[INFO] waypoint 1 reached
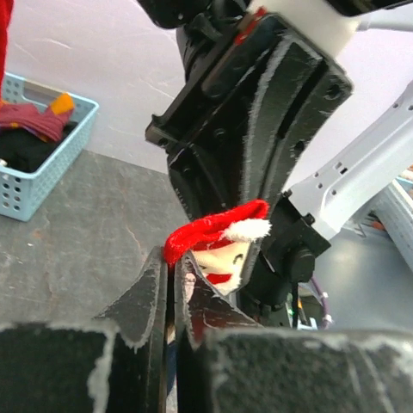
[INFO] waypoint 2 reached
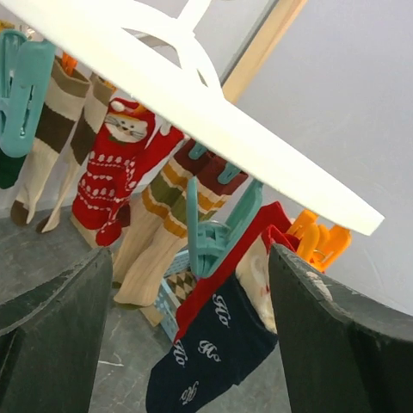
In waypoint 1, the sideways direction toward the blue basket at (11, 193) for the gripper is left.
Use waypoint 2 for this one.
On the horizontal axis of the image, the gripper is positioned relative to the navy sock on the left.
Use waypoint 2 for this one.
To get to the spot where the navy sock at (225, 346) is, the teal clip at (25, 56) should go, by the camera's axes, 4.0in to the right, 7.5in down and 7.1in forward.
